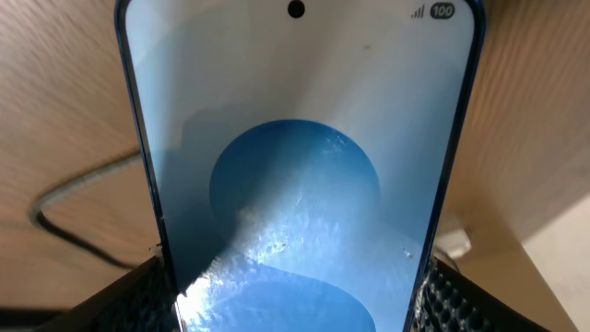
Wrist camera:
In the wrist camera, up or down from the end effector centerline, how far is the phone at [300, 95]?
A: up: 58 millimetres B: down: 58 millimetres
A: up: 58 millimetres
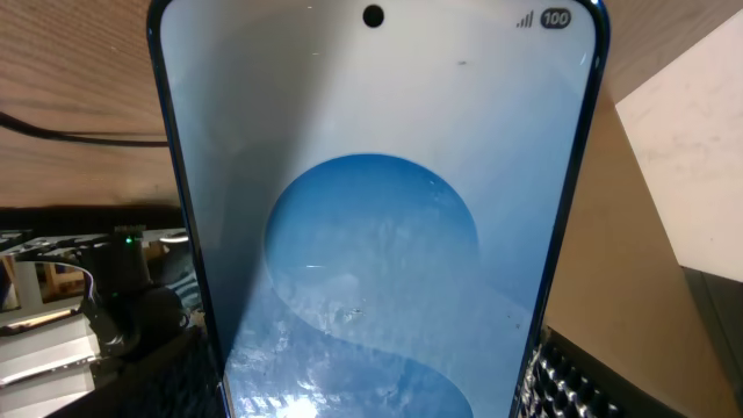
In the wrist camera, up or down from the end effector centerline, how far is the phone at [377, 120]?
A: down: 57 millimetres B: up: 57 millimetres
B: up: 57 millimetres
